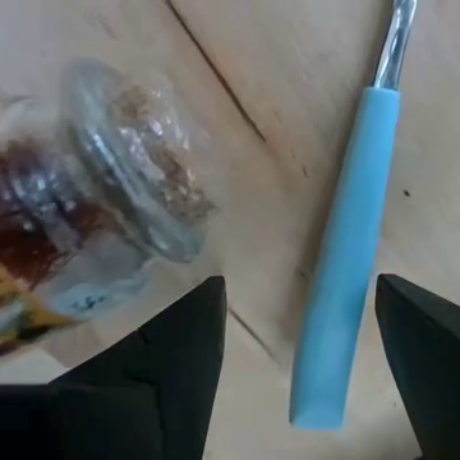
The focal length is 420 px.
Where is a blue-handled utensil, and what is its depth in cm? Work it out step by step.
Pixel: (344, 257)
Edge pixels: (331, 209), (381, 219)
Span in the image = √((381 - 331)² + (219 - 209)²) = 51 px
Real span ≈ 1.2 cm
Depth = focal length · real span / span in the image = 420 · 1.2 / 51 = 9.9 cm
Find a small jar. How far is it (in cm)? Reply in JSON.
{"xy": [19, 257], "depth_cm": 6.7}
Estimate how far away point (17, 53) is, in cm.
8.6
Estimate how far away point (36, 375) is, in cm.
12.2
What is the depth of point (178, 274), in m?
0.112
